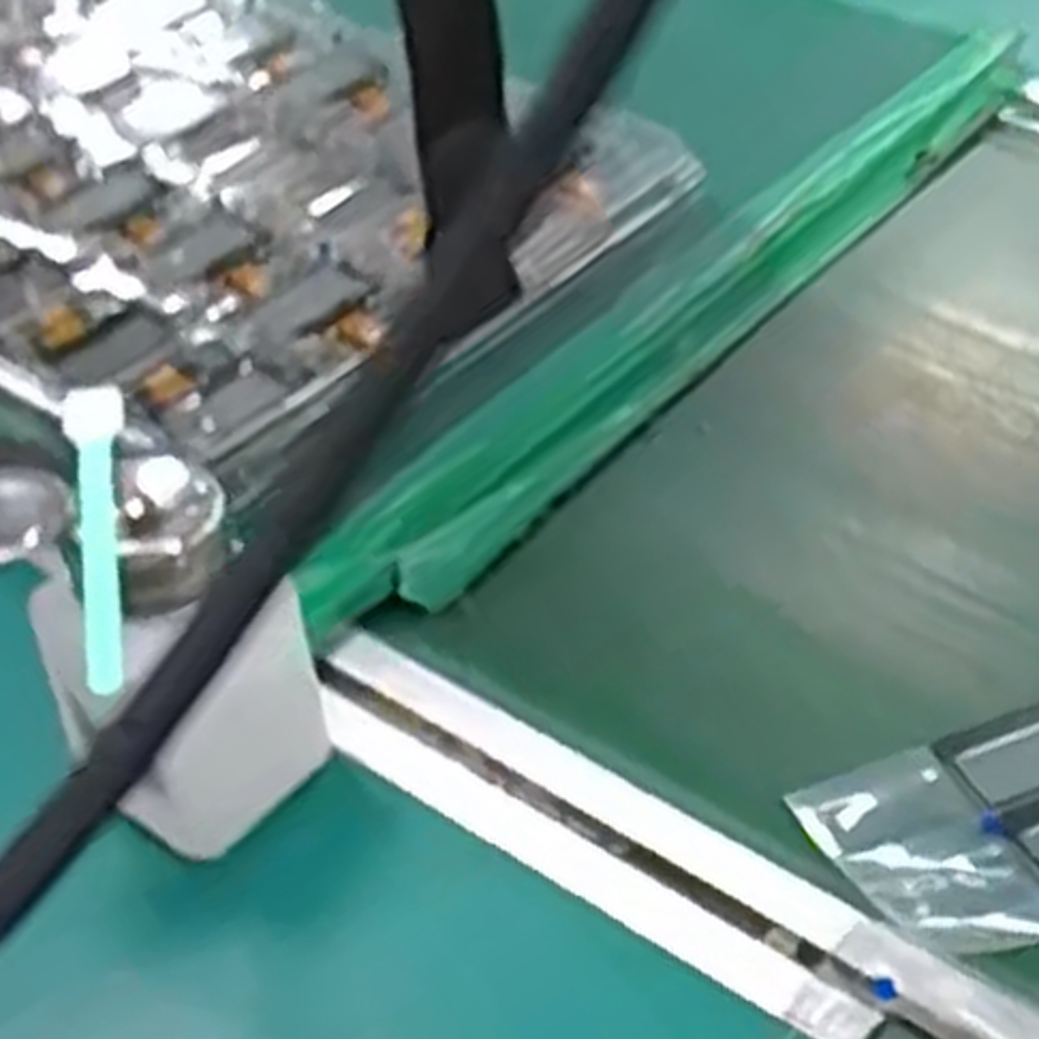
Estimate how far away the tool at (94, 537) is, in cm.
40.6
